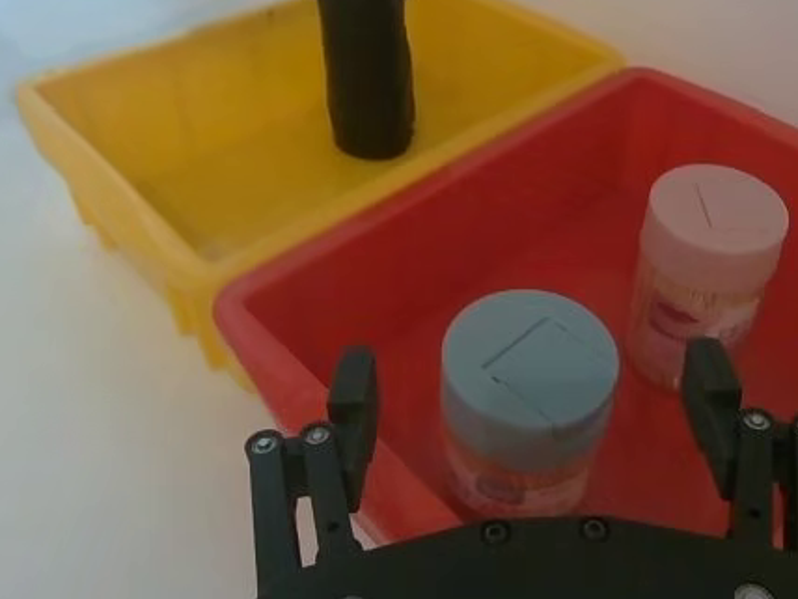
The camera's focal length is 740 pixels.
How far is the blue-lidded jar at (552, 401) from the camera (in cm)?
19.2
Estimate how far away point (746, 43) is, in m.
0.385
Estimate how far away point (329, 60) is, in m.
0.367
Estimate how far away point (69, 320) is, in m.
0.319
